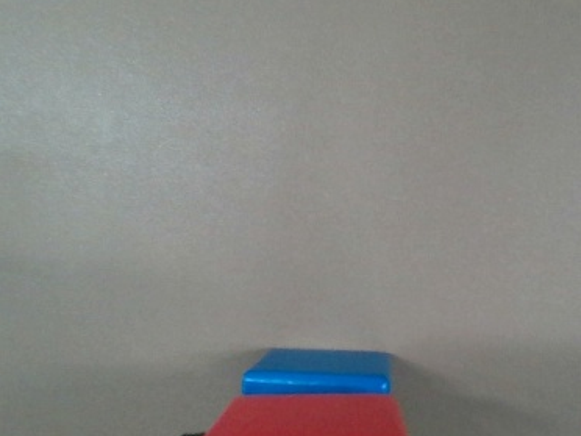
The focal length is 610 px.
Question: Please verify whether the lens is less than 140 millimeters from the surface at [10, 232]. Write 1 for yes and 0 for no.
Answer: 0

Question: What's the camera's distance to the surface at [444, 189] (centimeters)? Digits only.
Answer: 24.1

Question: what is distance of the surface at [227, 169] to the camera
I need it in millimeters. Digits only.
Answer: 257

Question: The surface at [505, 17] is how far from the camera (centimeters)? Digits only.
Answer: 24.0

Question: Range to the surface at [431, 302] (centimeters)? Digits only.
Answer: 24.0

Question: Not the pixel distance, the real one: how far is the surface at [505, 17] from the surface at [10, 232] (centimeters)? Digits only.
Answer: 22.6

